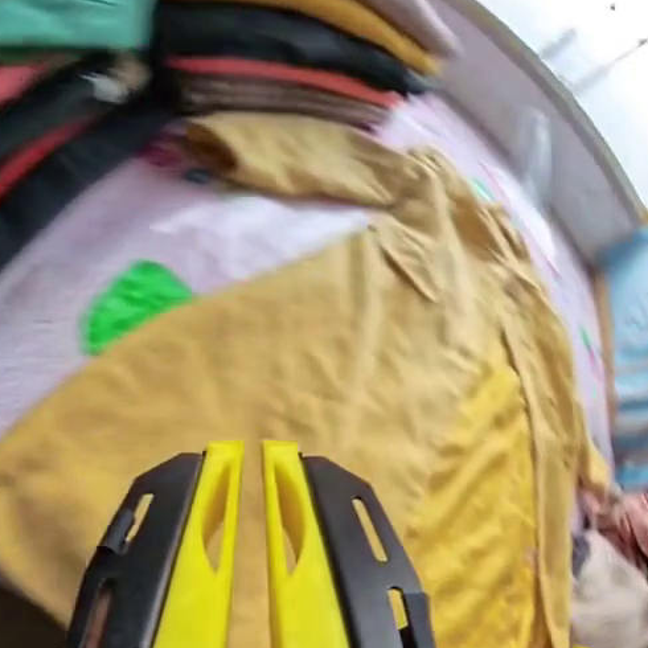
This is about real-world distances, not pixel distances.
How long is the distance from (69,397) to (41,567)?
9.8 cm

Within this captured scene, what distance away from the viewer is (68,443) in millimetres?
163

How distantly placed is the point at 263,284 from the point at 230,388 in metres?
0.098

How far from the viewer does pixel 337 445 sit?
28.5 centimetres

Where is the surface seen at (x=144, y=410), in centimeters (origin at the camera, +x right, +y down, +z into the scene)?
(-10.6, 4.7, 19.9)

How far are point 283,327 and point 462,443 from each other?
0.248m

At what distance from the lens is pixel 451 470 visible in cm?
37.4

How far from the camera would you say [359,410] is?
313 millimetres

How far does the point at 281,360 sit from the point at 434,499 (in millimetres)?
216

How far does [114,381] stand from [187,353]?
0.051 m

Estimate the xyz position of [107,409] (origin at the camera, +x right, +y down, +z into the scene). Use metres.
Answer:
(-0.123, 0.043, 0.185)

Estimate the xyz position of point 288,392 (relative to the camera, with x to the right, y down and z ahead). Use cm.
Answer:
(-2.5, 4.9, 27.2)

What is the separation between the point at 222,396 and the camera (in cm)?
23.6

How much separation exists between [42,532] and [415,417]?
1.069 ft

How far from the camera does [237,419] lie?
0.236 metres

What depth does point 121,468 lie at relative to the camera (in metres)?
0.174

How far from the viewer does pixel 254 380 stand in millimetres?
256

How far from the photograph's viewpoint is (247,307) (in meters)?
0.279
